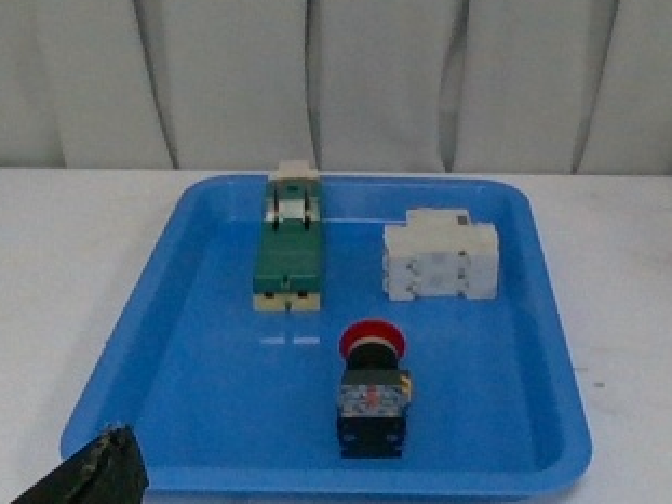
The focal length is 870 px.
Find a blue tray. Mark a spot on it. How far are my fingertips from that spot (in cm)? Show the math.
Where the fingertips would meet: pixel (474, 439), depth ≈ 10.2 cm
Blue tray: pixel (223, 386), depth ≈ 52.1 cm
Ahead = object depth − fingertip depth = 52.1 − 10.2 = 41.9 cm
Right of the fingertips ≈ -11.5 cm
Down from the fingertips ≈ 5.6 cm
Total distance = √(ahead² + right² + down²) = √(41.9² + (-11.5)² + 5.6²) = 43.8 cm
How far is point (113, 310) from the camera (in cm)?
58.1
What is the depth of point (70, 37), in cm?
68.7
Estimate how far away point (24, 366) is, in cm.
53.3
